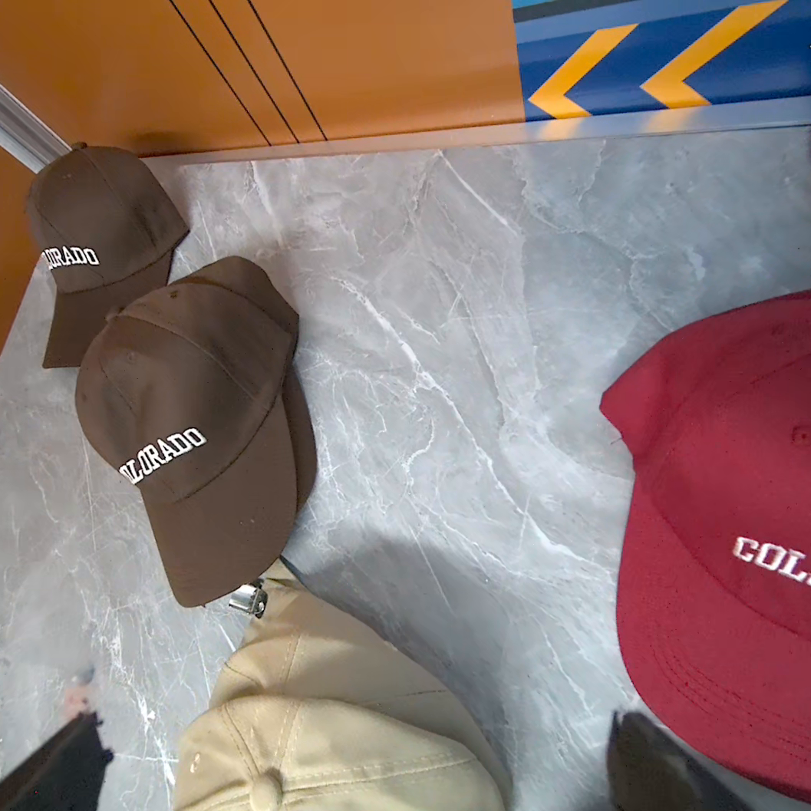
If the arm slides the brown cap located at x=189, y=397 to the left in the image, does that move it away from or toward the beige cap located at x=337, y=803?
away from
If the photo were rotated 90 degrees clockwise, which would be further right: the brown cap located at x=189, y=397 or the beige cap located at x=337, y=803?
the brown cap
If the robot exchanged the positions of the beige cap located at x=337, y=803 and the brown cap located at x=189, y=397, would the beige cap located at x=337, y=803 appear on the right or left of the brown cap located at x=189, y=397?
left
